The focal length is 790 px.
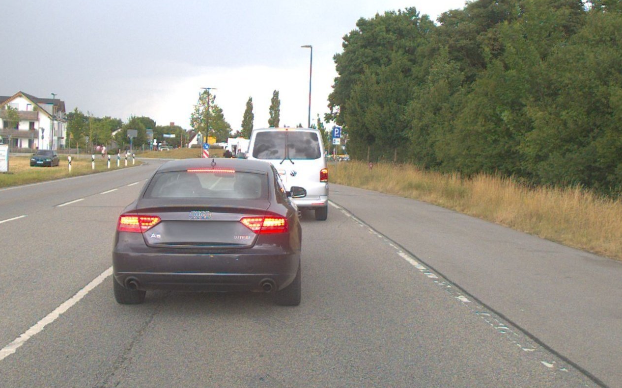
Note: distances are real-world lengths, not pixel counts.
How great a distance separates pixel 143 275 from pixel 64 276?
2.92 metres

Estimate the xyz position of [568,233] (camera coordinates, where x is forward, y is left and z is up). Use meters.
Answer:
(16.82, -5.40, -0.78)

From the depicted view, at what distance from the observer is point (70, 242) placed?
42.4 feet

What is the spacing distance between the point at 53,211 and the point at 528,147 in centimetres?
1665

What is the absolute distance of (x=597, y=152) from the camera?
25745mm

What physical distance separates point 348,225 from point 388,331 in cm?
952

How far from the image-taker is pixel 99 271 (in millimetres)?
9826

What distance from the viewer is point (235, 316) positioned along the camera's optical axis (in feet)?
23.5

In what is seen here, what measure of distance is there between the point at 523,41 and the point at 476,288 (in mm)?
23043

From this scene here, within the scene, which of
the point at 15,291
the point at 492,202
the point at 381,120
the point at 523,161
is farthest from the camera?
the point at 381,120

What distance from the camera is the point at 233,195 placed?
716cm

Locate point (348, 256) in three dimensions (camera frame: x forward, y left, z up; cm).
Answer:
(1154, -54, -87)

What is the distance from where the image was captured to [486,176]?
1080 inches

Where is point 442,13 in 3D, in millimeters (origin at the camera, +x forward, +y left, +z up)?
(52220, -8758, 11397)

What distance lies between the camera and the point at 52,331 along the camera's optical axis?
22.0ft

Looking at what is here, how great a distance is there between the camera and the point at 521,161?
30330mm

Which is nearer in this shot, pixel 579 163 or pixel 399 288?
pixel 399 288

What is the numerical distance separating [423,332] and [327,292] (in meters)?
2.01

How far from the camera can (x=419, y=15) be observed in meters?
71.8

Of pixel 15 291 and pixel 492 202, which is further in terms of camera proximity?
pixel 492 202

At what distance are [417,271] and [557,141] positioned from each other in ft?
59.8

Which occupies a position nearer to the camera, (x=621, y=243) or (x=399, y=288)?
(x=399, y=288)

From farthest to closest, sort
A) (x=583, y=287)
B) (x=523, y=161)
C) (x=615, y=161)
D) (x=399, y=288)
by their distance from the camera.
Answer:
(x=523, y=161) > (x=615, y=161) > (x=583, y=287) > (x=399, y=288)
